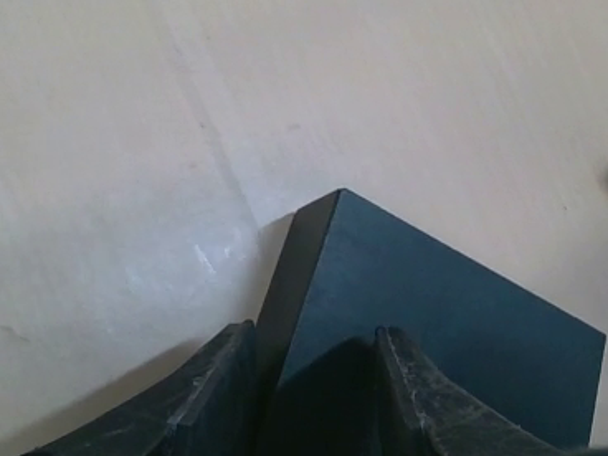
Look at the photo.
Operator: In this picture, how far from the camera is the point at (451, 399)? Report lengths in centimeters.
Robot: Maybe 9.6 cm.
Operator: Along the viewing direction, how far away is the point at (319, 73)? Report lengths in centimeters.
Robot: I'd say 19.1 cm.
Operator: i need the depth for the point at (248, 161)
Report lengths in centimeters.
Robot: Maybe 17.4 cm.
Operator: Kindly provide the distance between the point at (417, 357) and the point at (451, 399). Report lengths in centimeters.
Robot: Approximately 2.1 cm.
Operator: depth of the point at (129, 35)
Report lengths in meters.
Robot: Roughly 0.167 m from the viewpoint.
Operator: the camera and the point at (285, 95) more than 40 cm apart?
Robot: Nope
